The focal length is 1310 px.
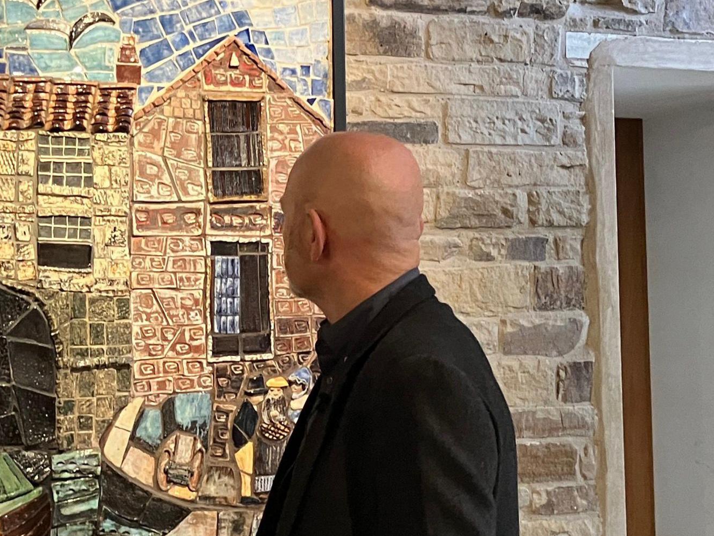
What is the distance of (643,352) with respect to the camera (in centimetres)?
466

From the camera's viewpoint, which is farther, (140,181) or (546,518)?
(546,518)

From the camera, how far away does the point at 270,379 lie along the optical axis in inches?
114

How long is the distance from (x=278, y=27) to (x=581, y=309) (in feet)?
3.48

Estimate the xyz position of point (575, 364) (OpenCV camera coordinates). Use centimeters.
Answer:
(53, 24, 336)

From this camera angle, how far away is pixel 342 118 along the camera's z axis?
2.97 m

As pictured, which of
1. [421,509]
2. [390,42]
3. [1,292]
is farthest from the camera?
[390,42]

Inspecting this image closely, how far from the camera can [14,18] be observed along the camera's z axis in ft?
8.80

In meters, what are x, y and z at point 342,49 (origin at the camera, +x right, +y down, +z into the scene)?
(-0.04, -0.49, 2.98)

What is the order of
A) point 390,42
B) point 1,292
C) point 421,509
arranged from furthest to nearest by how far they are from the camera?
point 390,42
point 1,292
point 421,509

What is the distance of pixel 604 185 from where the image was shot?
134 inches

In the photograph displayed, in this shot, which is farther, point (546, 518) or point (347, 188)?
point (546, 518)

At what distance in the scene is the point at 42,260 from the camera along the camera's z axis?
269 cm

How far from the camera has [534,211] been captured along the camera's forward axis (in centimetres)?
332

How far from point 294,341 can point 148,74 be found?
0.67m

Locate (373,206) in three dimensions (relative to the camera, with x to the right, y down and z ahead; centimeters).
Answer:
(2, -9, 193)

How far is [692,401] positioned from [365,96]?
1854mm

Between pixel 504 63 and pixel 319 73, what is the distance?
21.7 inches

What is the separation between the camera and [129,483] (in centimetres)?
275

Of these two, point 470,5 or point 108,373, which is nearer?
point 108,373

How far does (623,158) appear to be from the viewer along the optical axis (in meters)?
4.63

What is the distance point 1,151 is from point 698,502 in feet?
8.82

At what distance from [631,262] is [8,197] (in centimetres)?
260
